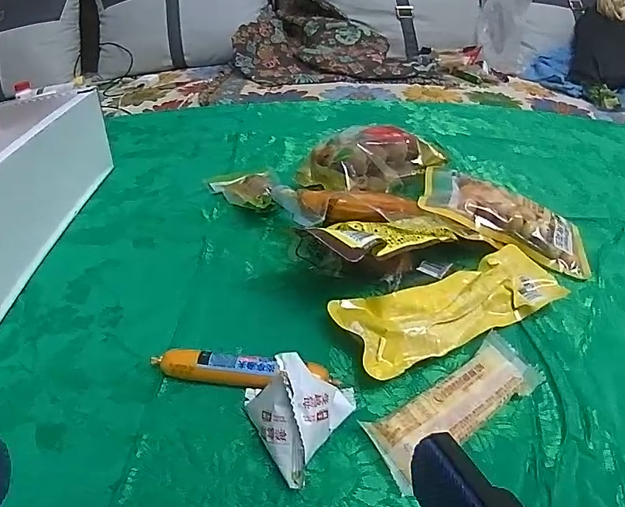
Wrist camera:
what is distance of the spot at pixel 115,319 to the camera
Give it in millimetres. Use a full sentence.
The camera sees the spot at pixel 115,319 at a depth of 295 millimetres.
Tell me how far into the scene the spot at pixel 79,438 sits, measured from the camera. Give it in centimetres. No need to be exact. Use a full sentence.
The range from the camera to the spot at pixel 79,438 is 21 centimetres.
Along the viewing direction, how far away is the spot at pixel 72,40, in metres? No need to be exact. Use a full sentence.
From where the picture was taken, the spot at pixel 72,40 is about 1.32 metres away.
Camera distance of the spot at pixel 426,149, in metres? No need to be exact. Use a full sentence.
The depth of the spot at pixel 426,149 is 0.42 metres.
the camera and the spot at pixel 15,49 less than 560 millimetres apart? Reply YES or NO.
NO
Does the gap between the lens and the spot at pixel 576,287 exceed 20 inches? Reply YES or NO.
NO
